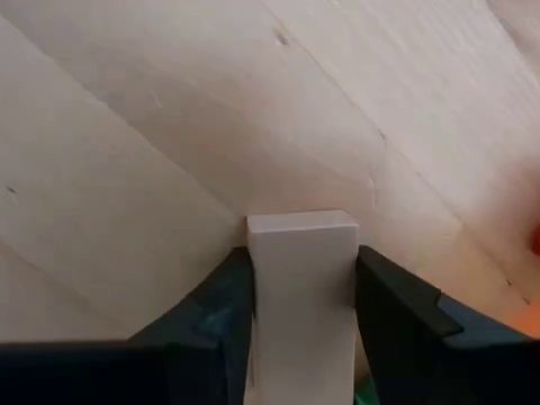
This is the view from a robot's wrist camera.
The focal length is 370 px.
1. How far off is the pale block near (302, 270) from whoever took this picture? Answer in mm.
I'd estimate 95 mm.
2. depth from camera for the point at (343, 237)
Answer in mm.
95 mm, roughly.
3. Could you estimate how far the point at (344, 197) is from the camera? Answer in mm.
Its depth is about 108 mm.
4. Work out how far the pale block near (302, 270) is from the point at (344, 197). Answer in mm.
Around 27 mm.
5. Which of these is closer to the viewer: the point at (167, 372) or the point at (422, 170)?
The point at (167, 372) is nearer.
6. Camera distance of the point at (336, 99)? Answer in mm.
Maybe 101 mm.
